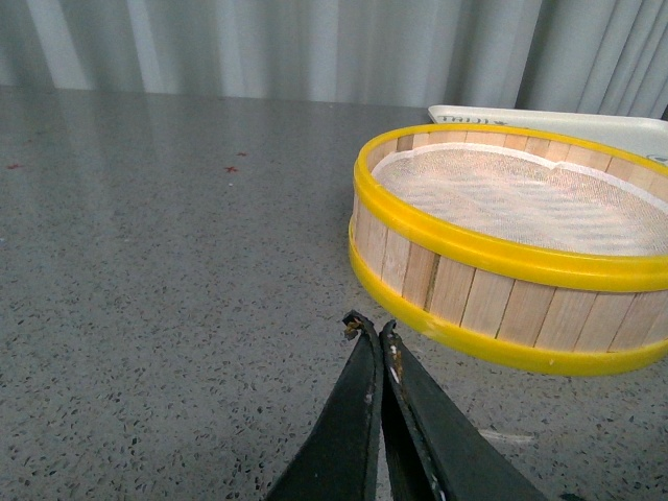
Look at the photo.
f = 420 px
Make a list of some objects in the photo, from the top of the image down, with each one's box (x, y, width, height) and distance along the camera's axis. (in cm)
- white plastic tray: [428, 105, 240, 61], 60.7 cm
- yellow rimmed wooden drum: [350, 124, 318, 252], 17.8 cm

